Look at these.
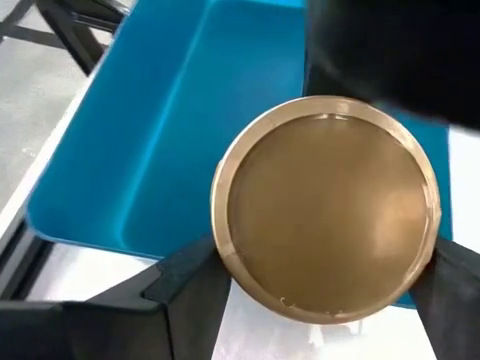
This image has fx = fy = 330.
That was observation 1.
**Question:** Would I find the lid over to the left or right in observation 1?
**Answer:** Right.

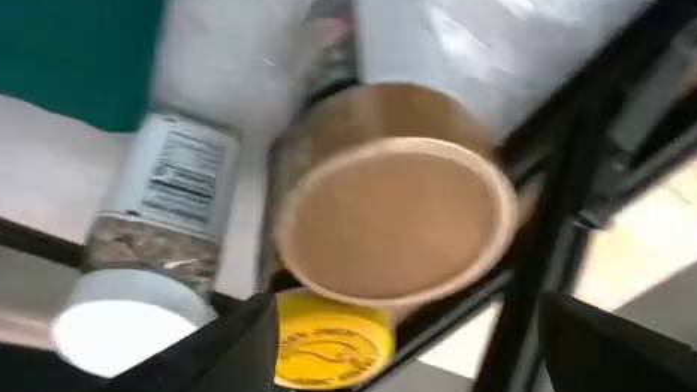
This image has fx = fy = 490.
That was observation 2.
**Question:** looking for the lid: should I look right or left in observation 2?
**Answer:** Left.

